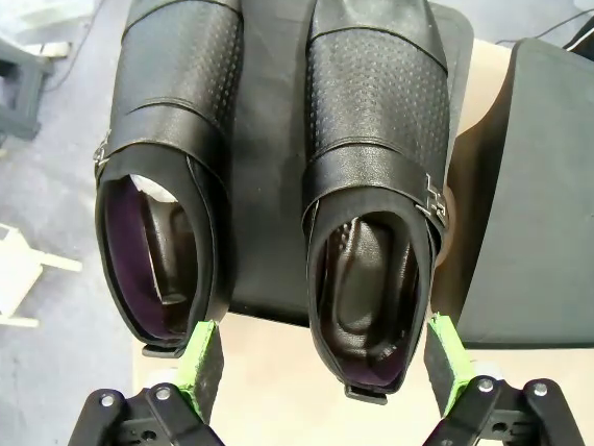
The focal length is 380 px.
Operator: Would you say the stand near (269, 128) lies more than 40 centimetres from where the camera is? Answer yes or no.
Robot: no
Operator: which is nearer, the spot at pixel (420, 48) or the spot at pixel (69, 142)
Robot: Checking the spot at pixel (420, 48) against the spot at pixel (69, 142), the one with less depth is the spot at pixel (420, 48).
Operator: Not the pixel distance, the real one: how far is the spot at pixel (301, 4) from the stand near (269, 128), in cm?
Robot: Straight-line distance, the spot at pixel (301, 4) to the stand near (269, 128): 8.8 centimetres.
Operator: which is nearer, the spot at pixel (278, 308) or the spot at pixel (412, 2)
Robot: The spot at pixel (278, 308) and the spot at pixel (412, 2) differ in depth, and the closer of them is the spot at pixel (412, 2).
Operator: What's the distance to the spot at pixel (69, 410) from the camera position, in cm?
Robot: The camera sees the spot at pixel (69, 410) at a depth of 130.1 centimetres.
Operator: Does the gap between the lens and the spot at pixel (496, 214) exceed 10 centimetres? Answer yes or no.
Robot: yes
